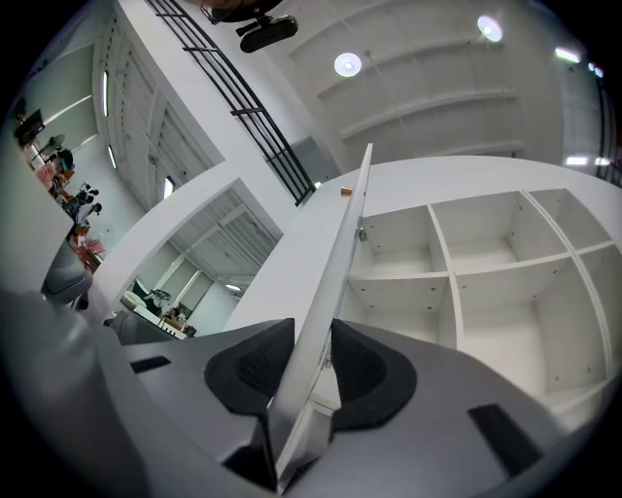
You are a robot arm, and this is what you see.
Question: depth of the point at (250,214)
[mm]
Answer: 1601mm

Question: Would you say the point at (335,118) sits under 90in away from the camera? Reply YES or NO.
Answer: NO

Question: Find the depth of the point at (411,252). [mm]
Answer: 627mm

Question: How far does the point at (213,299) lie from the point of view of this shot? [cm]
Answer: 541.5cm

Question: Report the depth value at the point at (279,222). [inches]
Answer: 64.5in

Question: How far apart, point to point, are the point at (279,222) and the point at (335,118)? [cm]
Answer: 384.7cm

